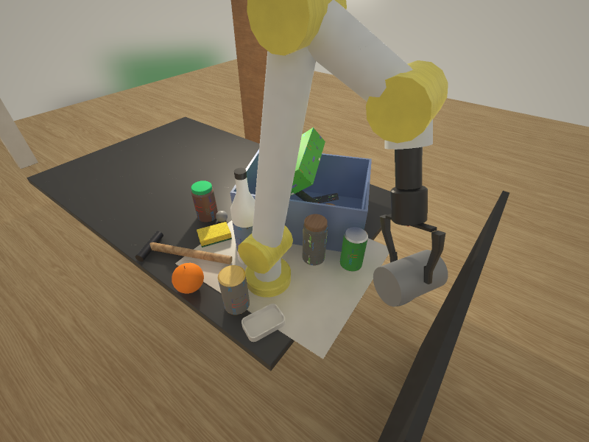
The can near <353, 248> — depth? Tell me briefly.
About 84.6 centimetres from the camera.

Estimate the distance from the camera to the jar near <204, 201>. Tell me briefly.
The jar near <204, 201> sits about 101.6 centimetres away.

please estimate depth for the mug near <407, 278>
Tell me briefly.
The camera is 54.4 centimetres from the mug near <407, 278>.

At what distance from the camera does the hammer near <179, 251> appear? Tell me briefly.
I'd estimate 93.8 centimetres.

